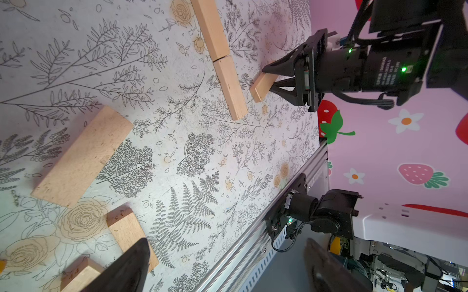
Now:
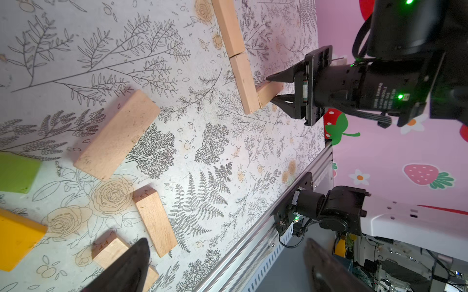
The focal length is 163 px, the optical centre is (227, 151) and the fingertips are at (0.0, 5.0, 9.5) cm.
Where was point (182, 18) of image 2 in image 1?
[157, 22]
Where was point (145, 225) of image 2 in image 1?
[121, 248]
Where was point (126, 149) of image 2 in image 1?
[94, 171]
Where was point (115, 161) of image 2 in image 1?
[82, 185]
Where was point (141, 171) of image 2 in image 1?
[116, 191]
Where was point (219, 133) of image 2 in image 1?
[203, 143]
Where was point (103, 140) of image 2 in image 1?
[67, 163]
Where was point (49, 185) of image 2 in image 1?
[5, 217]
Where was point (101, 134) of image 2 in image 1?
[64, 156]
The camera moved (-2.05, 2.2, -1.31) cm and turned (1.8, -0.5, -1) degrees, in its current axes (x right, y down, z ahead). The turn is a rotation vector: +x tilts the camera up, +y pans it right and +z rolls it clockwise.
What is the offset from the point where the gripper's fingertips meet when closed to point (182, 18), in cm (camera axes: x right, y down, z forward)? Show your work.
Match in image 1: (157, 22)
Lens distortion: small
Corrected for the turn = (157, 22) rotated by (-1.8, 0.5, 1) degrees = (162, 29)
Shift in x = 162 − 182 = -20 px
Pixels from centre = 162 − 227 = -65 px
Depth = (focal length × move right − pixels from centre × move ahead) / shift = (163 × (-2.05) − (-65) × (-1.31)) / (-20) = (-334.15 − 85.15) / (-20) = -419.3 / (-20) = 21.0 cm
Right of the camera ≈ -5.7 cm
Down from the camera ≈ -16.0 cm
Offset = (right, down, depth) − fingertips = (-5.7, -16.0, 21.0) − (0.0, 5.0, 9.5) = (-5.7, -21.0, 11.5) cm
Between the fingers? no
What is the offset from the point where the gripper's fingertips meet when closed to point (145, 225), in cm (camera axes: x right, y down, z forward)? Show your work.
Match in image 1: (121, 248)
Lens distortion: small
Corrected for the turn = (121, 248) rotated by (-1.8, 0.5, 1) degrees = (119, 253)
Shift in y = 253 − 225 = 28 px
Pixels from centre = 253 − 151 = 102 px
Depth = (focal length × move down − pixels from centre × move ahead) / shift = (163 × 2.2 − 102 × (-1.31)) / 28 = (358.6 − (-133.62)) / 28 = 492.22 / 28 = 17.6 cm
Right of the camera ≈ -8.8 cm
Down from the camera ≈ 7.4 cm
Offset = (right, down, depth) − fingertips = (-8.8, 7.4, 17.6) − (0.0, 5.0, 9.5) = (-8.8, 2.4, 8.1) cm
Between the fingers? no
